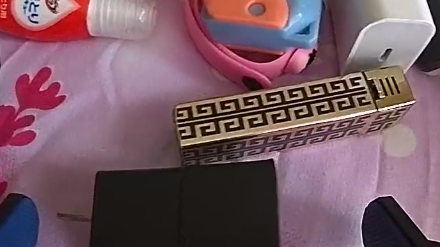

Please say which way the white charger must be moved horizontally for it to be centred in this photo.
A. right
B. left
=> B
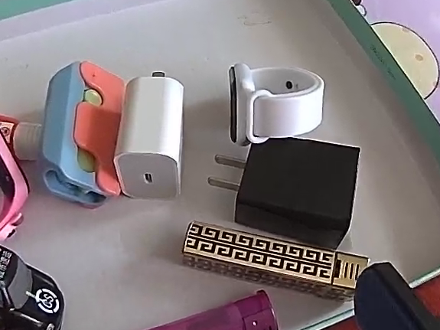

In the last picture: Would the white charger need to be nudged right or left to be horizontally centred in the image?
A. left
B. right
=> B
